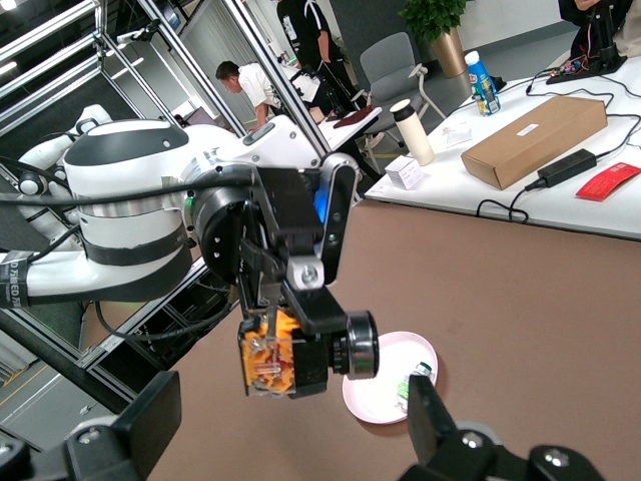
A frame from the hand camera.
Before grasping the switch at <284, 360>, should you move the gripper right?
(A) No
(B) Yes
Answer: A
Along the line the hand is pointing, how far ahead of the fingertips does the switch at <284, 360> lie?
(A) 0.19 m
(B) 0.07 m
(C) 0.31 m
(D) 0.12 m
Answer: B
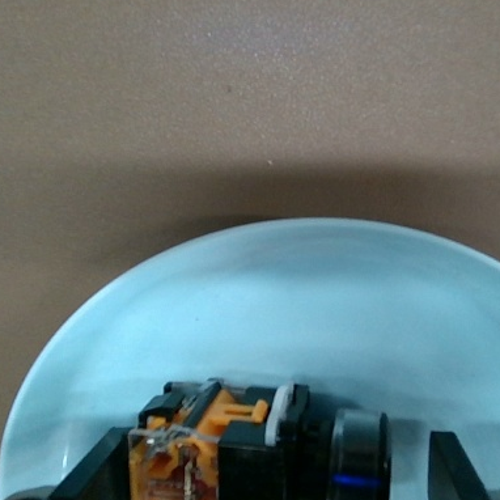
Before grasping the orange switch at <207, 467>, should you move the gripper right?
(A) Yes
(B) No
Answer: B
